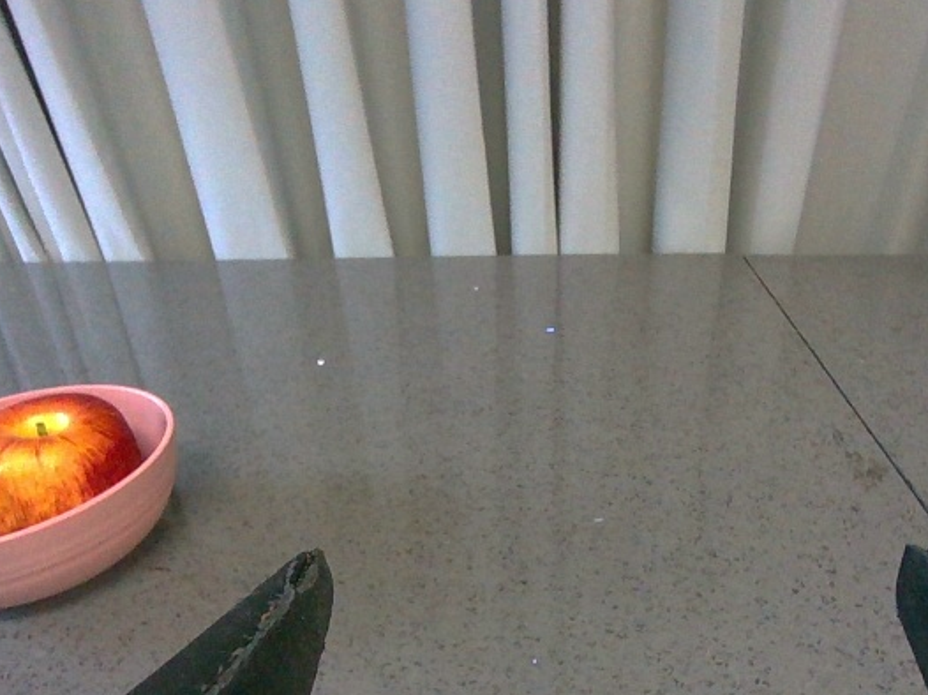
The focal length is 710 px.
What 3D move, in the hand's own frame, puts the fingertips on the bowl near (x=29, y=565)?
Answer: Left 21.7 centimeters; down 13.0 centimeters; forward 13.8 centimeters
Where is the apple left-right relative to the gripper fingers, and how far?
Answer: Left 23.0 centimeters
how far do the fingers have to go forward to get to the apple
Answer: About 18.7 centimeters
